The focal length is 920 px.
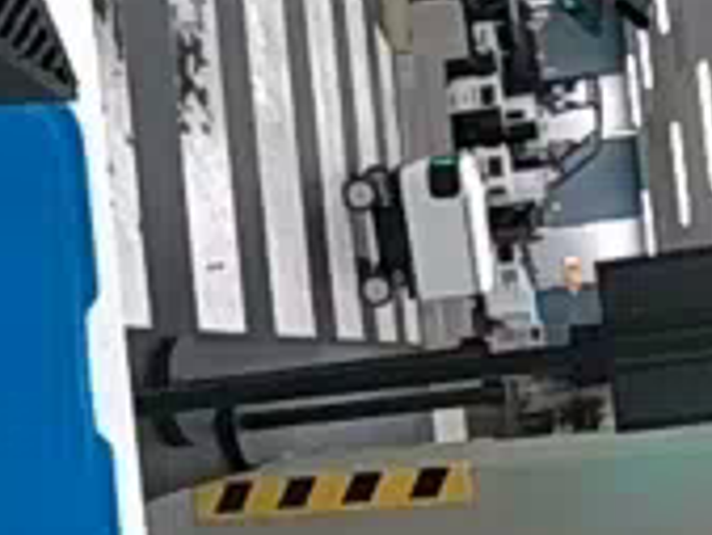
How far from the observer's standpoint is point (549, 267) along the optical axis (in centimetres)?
847.1

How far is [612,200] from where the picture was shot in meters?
8.341

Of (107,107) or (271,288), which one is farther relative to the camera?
(271,288)

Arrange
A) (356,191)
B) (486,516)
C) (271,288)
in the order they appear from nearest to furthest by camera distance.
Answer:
(486,516) < (271,288) < (356,191)

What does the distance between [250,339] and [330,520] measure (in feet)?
3.041

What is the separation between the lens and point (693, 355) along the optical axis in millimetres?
1645

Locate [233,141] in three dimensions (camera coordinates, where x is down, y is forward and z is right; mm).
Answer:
(-442, 3354, -429)

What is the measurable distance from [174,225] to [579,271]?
621.7 centimetres

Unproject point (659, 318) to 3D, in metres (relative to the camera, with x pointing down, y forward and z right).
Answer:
(0.096, 1.682, 0.569)

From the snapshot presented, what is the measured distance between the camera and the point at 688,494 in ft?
7.476

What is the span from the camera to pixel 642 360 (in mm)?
1658

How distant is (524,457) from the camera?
8.394ft

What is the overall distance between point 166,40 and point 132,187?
590 millimetres

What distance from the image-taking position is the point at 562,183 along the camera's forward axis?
8.373m

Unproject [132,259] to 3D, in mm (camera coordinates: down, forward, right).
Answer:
(-16, 2471, -586)

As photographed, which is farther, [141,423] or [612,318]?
[141,423]

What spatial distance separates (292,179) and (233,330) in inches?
42.53

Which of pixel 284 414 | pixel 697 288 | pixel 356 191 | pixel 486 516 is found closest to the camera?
pixel 697 288

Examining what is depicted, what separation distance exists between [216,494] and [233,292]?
2.560ft

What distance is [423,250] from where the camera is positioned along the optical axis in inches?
195.04

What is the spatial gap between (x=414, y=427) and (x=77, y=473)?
565.2cm

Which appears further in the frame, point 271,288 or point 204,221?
point 271,288

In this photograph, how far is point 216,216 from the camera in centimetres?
310.3
